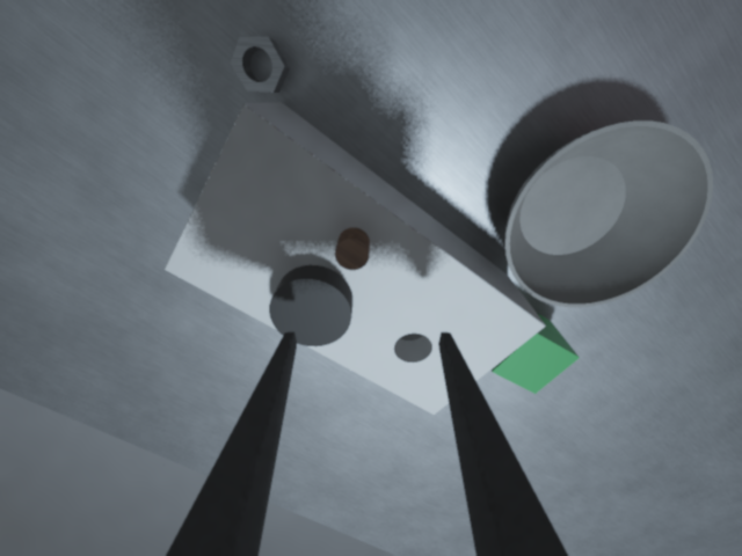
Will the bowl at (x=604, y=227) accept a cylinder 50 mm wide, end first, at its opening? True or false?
true
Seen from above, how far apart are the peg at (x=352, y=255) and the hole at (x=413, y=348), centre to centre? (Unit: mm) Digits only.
81
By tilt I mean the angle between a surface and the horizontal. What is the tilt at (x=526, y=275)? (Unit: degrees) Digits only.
65
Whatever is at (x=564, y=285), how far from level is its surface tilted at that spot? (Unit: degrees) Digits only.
62
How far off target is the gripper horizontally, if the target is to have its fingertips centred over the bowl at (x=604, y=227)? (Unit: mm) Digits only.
141
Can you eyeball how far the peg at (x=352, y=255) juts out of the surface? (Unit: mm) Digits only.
16
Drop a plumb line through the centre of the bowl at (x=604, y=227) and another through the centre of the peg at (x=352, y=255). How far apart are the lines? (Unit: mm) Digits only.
146
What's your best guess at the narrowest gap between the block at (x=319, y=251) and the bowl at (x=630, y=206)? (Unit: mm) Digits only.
5
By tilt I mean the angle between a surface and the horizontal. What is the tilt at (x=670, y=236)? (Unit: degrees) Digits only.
66
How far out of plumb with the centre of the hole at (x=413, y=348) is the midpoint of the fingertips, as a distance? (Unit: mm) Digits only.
50
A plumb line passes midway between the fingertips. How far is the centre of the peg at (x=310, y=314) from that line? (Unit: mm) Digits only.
32
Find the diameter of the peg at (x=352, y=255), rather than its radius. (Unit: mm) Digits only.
17
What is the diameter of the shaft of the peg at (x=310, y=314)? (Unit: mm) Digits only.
45
